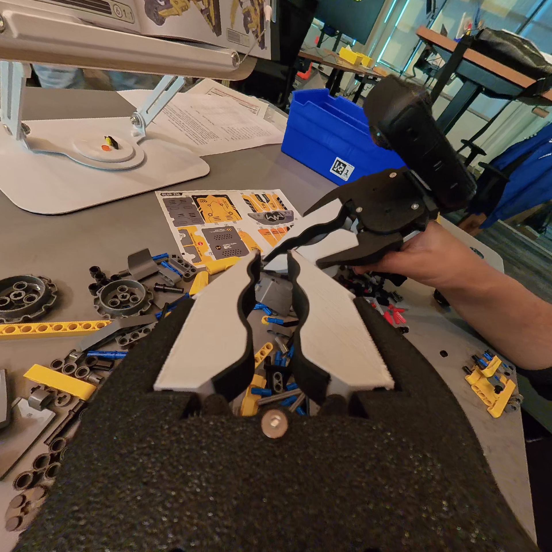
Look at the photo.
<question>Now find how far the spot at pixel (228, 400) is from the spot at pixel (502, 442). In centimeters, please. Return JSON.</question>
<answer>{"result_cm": 30.9}</answer>
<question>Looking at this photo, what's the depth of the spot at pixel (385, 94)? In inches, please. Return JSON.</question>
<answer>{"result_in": 5.4}</answer>
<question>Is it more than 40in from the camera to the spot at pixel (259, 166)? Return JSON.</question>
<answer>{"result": false}</answer>
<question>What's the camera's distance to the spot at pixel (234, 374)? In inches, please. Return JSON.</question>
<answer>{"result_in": 2.7}</answer>
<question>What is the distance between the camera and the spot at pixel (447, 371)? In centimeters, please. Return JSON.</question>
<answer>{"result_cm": 26.2}</answer>
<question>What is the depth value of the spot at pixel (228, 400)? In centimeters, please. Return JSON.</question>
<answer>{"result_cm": 7.3}</answer>
